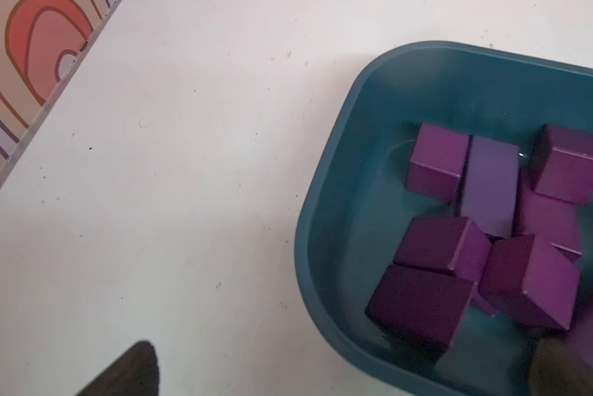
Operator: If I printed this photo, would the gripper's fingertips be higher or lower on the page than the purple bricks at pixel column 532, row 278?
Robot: Lower
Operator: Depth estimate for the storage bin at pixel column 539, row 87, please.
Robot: 215 mm
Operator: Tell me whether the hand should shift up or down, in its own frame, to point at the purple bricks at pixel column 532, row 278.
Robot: Down
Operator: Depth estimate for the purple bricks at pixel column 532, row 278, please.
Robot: 173 mm
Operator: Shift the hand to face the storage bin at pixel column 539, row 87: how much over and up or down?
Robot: Right 108 mm; up 17 mm
